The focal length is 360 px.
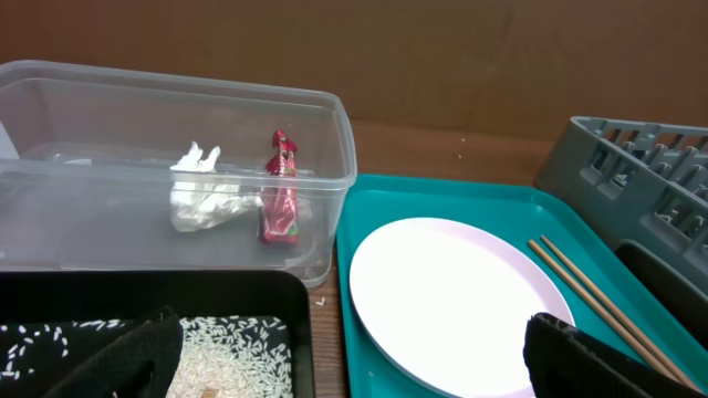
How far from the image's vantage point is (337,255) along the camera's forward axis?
1.072 feet

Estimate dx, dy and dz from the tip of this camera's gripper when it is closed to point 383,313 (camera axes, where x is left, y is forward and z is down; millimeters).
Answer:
(-23, 189, 56)

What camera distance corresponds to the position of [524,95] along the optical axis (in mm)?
625

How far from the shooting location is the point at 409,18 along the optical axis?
0.533 metres

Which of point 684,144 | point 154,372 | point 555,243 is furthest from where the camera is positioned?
point 684,144

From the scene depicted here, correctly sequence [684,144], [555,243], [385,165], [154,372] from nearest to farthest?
[154,372], [555,243], [385,165], [684,144]

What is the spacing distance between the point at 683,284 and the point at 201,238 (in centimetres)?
43.6

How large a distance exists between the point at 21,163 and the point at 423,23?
507 mm

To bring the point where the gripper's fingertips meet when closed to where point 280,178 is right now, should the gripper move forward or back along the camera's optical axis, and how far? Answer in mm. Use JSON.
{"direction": "forward", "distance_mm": 143}

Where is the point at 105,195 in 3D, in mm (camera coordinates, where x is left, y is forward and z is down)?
(165, 235, -3)

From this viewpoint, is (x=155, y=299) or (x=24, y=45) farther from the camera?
(x=24, y=45)

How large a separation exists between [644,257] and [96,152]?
59.8 centimetres

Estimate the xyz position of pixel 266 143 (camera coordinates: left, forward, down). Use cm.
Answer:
(10.1, 40.8, -6.5)

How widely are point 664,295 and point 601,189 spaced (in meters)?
0.129

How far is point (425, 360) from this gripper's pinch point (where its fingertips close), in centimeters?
18.8

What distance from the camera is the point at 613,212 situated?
409 millimetres

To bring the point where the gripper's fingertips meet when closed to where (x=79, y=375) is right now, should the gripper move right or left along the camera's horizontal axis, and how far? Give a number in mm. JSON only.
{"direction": "left", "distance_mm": 46}

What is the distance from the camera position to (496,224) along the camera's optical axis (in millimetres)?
419

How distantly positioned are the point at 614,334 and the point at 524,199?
19.9 centimetres

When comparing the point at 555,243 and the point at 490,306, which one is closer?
the point at 490,306

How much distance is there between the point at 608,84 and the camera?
24.80 inches

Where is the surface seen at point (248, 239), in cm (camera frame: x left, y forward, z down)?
(8.1, 27.3, 3.0)

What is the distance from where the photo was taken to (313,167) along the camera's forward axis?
42.6 centimetres

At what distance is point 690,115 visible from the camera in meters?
0.687

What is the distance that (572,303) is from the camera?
334 millimetres

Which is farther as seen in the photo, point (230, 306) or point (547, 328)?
point (230, 306)
